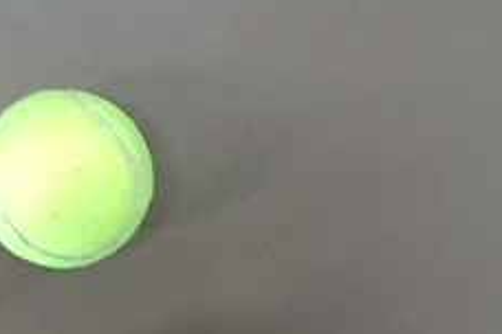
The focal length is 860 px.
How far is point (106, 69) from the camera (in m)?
0.337
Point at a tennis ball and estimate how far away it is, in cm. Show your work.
Position in the image: (62, 170)
Endpoints: (63, 91), (63, 266)
Apparent size = 266 − 91 = 175 px
Physical size ≈ 6.4 cm
Depth = focal length × physical size / apparent size = 860 × 6.4 / 175 = 31.5 cm
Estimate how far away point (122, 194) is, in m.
0.306
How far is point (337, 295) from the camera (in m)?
0.363
